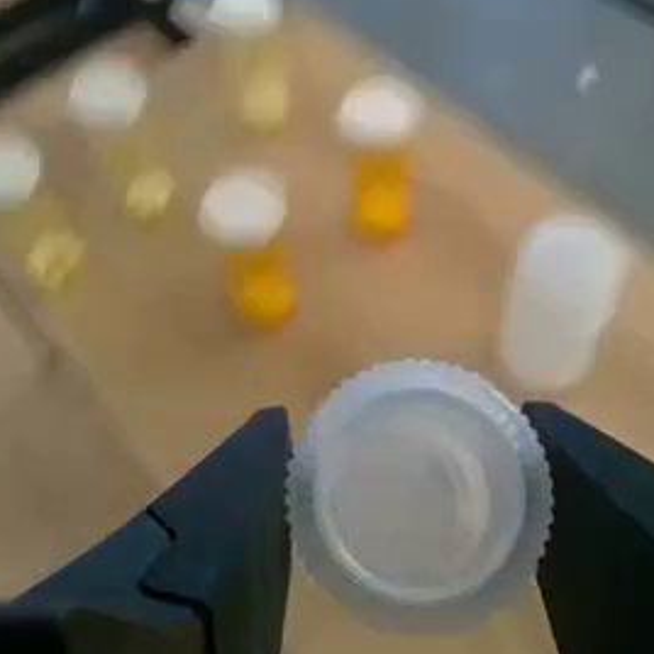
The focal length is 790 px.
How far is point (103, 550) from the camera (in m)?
0.07
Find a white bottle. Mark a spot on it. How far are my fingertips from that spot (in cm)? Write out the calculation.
Where the fingertips would meet: pixel (415, 438), depth ≈ 10.9 cm
White bottle: pixel (418, 484), depth ≈ 9.1 cm
Ahead = object depth - fingertip depth = 9.1 - 10.9 = -1.8 cm
Right of the fingertips ≈ -0.1 cm
Down from the fingertips ≈ 0.2 cm
Total distance = √(ahead² + right² + down²) = √((-1.8)² + (-0.1)² + 0.2²) = 1.8 cm
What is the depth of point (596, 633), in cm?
7.8
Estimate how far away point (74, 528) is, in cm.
41.6
